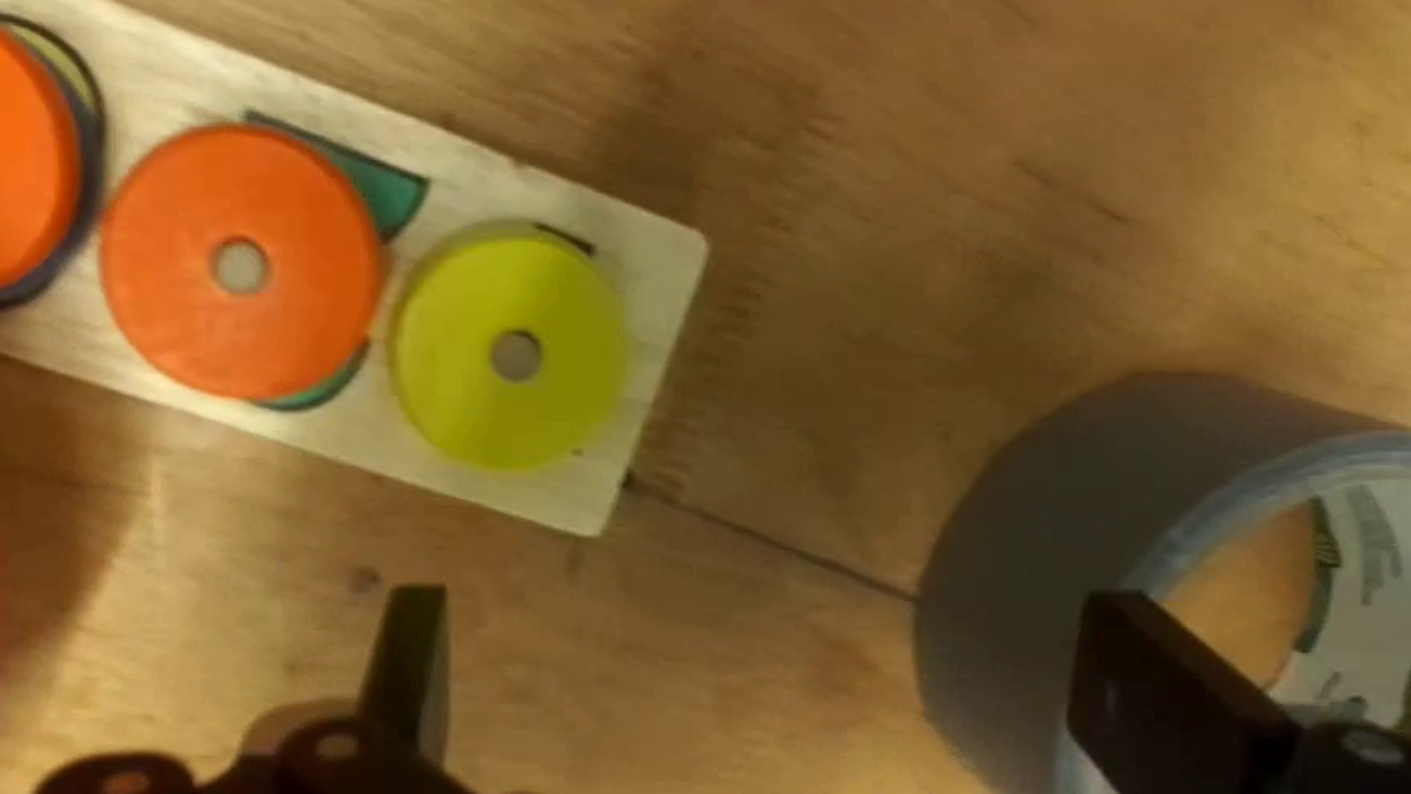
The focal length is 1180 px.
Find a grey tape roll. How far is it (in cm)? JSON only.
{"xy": [1169, 457], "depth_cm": 18.7}
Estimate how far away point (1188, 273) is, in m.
0.215
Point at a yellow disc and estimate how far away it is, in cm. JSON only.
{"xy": [507, 342], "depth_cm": 17.5}
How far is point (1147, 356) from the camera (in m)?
0.218
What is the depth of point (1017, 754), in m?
0.194
